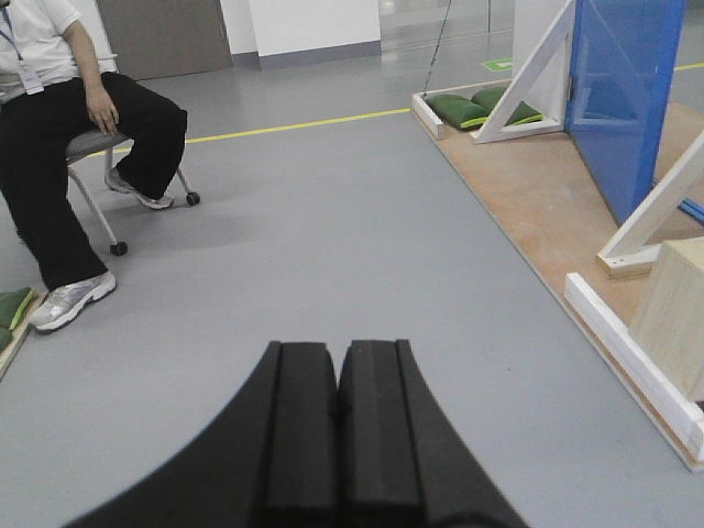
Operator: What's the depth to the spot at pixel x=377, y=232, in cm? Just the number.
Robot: 194.6
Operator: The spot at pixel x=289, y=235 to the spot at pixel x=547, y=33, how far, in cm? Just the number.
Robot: 136.8
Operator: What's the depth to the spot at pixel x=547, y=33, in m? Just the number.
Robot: 2.272
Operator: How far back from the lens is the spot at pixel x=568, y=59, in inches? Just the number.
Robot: 91.9
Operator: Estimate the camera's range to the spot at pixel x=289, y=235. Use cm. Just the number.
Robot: 200.6
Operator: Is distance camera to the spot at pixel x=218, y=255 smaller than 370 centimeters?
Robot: Yep.
